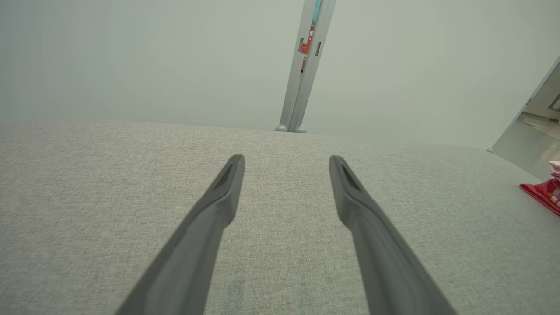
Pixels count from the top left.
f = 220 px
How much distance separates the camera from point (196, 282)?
About 2.3 inches from the camera.
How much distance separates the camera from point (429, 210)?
About 10.1 inches from the camera.
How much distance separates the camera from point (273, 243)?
About 7.2 inches from the camera.
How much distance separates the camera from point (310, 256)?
About 7.1 inches from the camera.
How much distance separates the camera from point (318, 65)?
About 24.4 inches from the camera.
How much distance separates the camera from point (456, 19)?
About 24.3 inches from the camera.
